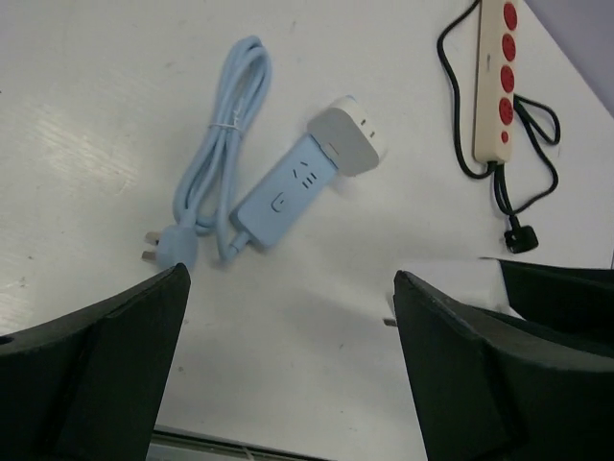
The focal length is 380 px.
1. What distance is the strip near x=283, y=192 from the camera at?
330mm
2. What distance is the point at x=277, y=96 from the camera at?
360mm
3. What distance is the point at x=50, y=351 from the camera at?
71mm
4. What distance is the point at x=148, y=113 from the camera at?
301mm
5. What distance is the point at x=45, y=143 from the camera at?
265mm
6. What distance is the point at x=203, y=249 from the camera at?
320mm
